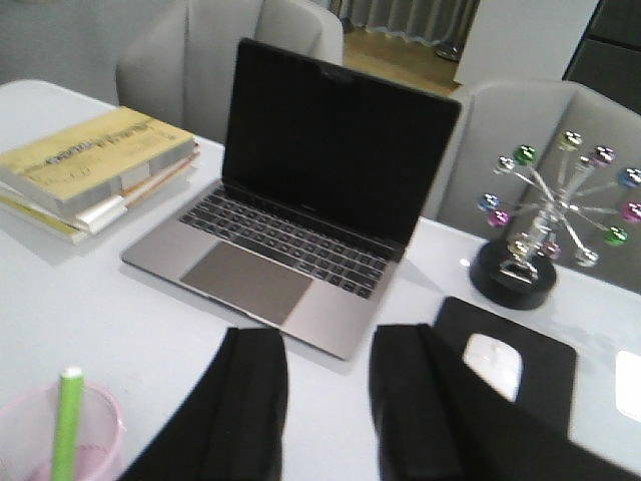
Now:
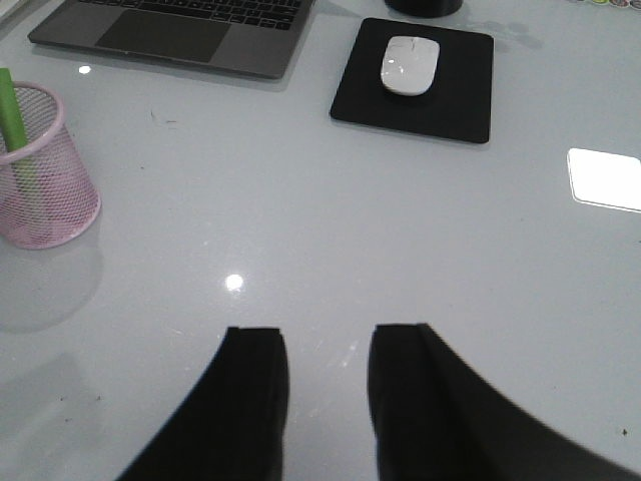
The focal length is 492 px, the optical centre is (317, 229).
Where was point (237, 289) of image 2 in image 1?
out of view
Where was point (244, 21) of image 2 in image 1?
[327, 278]
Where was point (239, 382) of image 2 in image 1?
on the gripper
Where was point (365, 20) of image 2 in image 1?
[446, 299]
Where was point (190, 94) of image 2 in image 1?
hidden
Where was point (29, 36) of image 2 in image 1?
[122, 254]
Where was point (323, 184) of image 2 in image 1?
out of view
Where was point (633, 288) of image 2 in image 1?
out of view
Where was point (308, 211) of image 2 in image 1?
out of view
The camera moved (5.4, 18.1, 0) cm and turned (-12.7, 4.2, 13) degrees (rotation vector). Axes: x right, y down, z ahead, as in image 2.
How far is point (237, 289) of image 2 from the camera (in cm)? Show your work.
In image 1: out of view, so can't triangulate
Depth by eye ≈ 38.1 cm
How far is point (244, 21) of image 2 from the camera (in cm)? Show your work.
In image 1: (327, 278)
Lens distortion: small
With the camera's turn undone = (327, 278) rotated by (12.7, -4.2, -13) degrees = (289, 170)
Parallax in y = 170 - 21 = 149 px
Pixels from centre = 170 - 229 = -59 px
Depth = (focal length * move down - pixels from centre * move ahead) / parallax = (492 * 18.1 - (-59) * 0) / 149 = (8905.2 - 0) / 149 = 8905.2 / 149 = 59.8 cm
